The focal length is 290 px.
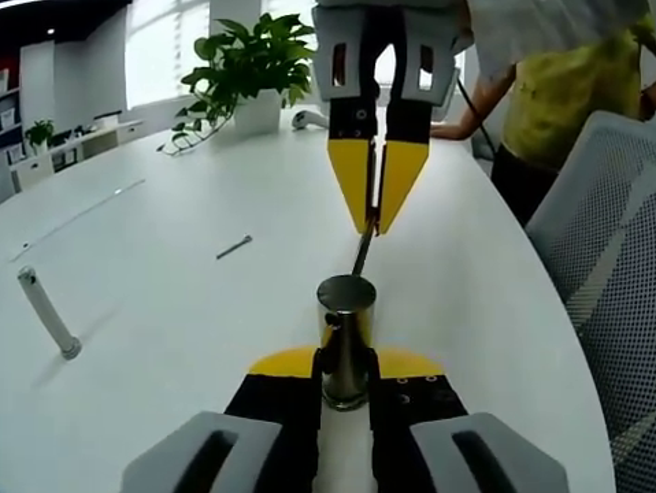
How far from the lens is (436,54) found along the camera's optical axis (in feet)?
0.380

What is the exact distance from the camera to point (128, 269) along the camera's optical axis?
21.0 cm

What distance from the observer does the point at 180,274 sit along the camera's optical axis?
20.8 centimetres

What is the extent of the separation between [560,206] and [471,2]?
206 mm

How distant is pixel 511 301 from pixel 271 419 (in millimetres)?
177

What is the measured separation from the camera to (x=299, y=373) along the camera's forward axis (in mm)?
89

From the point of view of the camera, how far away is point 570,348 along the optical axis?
125 millimetres

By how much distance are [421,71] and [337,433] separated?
178 millimetres

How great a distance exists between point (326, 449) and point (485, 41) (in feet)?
0.890

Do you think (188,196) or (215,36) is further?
(215,36)

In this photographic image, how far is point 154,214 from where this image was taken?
30.8 centimetres

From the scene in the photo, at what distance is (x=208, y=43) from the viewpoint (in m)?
0.599

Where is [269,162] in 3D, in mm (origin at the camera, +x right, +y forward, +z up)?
(-105, 488, 147)

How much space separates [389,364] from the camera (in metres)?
0.093

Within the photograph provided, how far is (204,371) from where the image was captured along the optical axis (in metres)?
0.135

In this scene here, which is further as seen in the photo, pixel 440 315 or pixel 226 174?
pixel 226 174

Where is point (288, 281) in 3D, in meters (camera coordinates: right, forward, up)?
(-0.028, 0.203, -0.025)

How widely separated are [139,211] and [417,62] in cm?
35.7

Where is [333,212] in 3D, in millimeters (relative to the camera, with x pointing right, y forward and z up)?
(6, 300, 35)

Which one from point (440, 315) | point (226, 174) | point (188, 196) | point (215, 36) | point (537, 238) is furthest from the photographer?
point (215, 36)

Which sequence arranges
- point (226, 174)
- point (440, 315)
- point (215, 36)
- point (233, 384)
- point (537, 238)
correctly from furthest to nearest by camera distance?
point (215, 36) → point (226, 174) → point (537, 238) → point (440, 315) → point (233, 384)

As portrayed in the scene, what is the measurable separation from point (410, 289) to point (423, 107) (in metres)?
0.119

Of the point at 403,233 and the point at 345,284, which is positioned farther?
the point at 403,233
